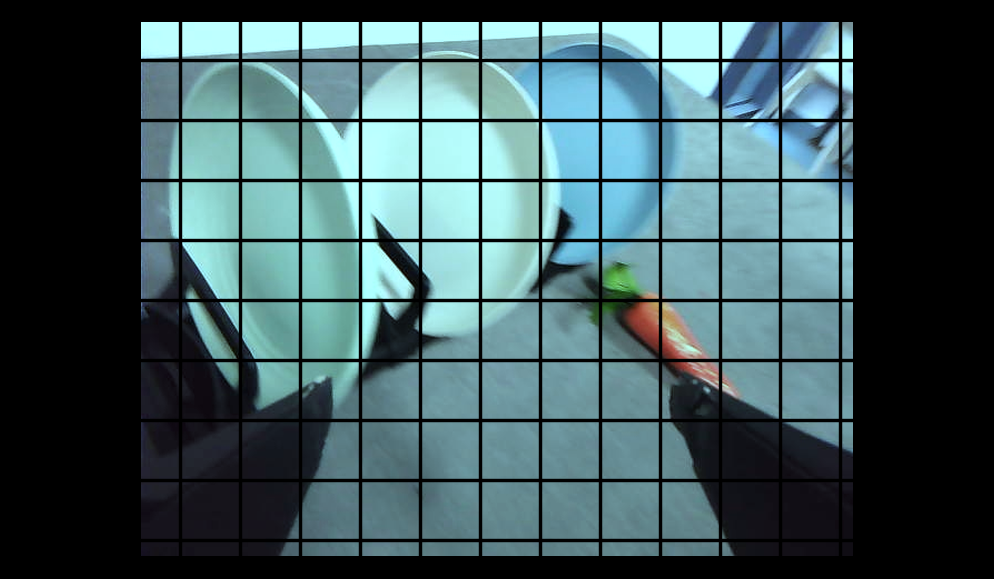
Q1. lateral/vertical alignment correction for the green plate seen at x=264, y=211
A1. 150 millimetres left and 6 millimetres up

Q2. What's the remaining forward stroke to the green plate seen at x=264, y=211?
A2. About 200 millimetres

